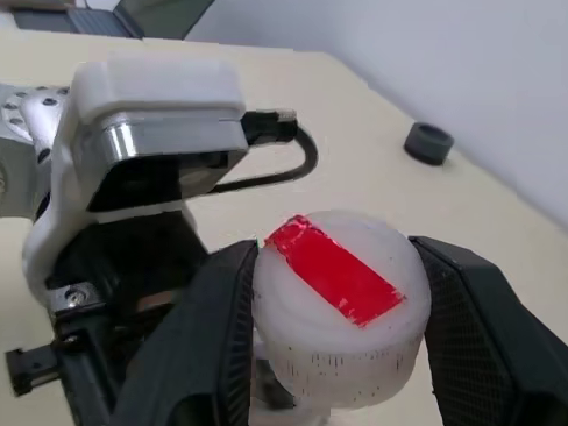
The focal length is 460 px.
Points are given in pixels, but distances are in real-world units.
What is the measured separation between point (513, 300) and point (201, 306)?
0.161 feet

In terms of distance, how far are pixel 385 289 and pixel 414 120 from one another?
2.566ft

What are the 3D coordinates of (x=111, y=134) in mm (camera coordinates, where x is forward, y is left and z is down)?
(119, 45, -20)

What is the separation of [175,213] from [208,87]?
6.6 centimetres

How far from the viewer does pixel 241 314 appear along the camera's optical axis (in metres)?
0.07

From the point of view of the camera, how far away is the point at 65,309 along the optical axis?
6.10 inches

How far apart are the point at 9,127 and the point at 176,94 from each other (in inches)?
4.33

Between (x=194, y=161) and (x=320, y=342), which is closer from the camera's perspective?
(x=320, y=342)

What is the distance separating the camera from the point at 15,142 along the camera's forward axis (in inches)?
7.47

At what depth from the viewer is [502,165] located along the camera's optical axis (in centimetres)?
69.9

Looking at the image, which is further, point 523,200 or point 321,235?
point 523,200

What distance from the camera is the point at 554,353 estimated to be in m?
0.06

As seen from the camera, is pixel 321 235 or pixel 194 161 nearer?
pixel 321 235

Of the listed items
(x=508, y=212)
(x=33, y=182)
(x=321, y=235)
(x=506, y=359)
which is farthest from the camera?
(x=508, y=212)

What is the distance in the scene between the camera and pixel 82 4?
1150 millimetres

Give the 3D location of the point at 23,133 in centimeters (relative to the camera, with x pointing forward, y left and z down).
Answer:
(19.6, 11.2, -3.4)

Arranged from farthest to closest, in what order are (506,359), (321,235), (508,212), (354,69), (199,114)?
(354,69)
(508,212)
(199,114)
(321,235)
(506,359)

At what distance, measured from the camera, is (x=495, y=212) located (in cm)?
60.2

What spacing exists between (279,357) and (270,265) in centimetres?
1.8

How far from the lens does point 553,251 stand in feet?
1.86

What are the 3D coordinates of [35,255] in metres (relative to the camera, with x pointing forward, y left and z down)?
(0.170, 0.093, 0.016)

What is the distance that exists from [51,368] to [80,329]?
0.02m

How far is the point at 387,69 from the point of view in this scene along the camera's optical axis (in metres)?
0.85
